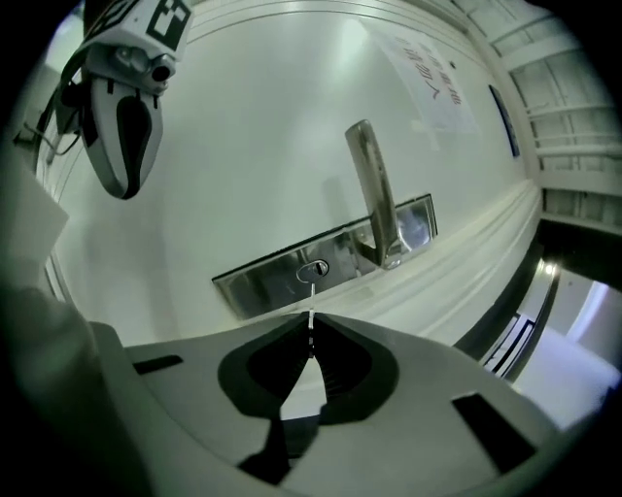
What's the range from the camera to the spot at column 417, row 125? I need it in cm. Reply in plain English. Its depth is about 16.1 centimetres.
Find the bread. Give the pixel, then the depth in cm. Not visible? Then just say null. null
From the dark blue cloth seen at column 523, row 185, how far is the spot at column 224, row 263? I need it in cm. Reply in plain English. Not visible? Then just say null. null
